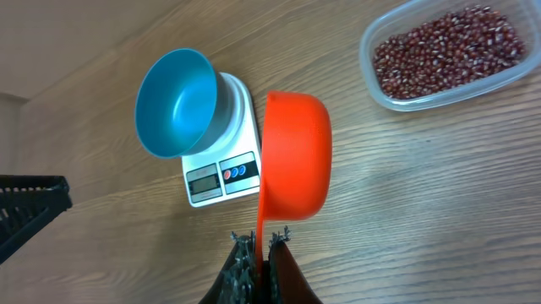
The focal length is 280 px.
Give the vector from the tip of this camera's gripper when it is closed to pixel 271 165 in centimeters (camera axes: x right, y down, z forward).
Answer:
(0.1, -3.0, -0.6)

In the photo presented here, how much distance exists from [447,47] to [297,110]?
0.982 ft

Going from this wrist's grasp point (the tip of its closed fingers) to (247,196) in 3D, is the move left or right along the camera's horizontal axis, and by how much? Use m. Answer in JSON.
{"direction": "left", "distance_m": 0.034}

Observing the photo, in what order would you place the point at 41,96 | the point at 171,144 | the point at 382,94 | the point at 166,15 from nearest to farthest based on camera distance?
the point at 382,94 → the point at 171,144 → the point at 166,15 → the point at 41,96

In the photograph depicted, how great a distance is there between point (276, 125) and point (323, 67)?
0.35m

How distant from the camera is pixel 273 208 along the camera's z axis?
0.09 metres

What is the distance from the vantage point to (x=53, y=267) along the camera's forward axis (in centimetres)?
66.3

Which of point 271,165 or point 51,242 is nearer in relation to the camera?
point 271,165

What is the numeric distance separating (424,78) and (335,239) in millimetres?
227

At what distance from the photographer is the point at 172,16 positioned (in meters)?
0.59

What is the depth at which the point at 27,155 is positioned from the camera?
0.81 meters

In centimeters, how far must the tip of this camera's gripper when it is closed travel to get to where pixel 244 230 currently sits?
35.4

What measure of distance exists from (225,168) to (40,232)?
622 millimetres

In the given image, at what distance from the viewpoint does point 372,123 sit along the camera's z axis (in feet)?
1.21

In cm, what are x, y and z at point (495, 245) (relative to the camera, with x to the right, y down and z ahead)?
(24.3, 10.1, 29.0)

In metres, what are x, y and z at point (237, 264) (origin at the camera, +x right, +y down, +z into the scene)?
(-0.008, 0.029, 0.070)

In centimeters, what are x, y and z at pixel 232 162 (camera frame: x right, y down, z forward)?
(-5.6, 1.9, 43.8)

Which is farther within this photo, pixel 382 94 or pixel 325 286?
pixel 325 286

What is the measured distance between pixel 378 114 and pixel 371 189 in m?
0.10

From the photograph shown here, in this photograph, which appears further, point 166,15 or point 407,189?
point 166,15

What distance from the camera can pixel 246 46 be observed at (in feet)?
1.60

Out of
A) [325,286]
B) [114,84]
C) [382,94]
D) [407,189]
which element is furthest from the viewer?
[114,84]

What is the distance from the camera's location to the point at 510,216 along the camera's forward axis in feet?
0.95

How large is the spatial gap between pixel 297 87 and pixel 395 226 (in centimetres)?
24.0

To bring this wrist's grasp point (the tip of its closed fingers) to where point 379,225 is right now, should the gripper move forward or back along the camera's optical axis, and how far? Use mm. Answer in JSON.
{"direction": "forward", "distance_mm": 251}

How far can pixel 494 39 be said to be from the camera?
11.07 inches

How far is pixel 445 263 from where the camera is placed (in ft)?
1.01
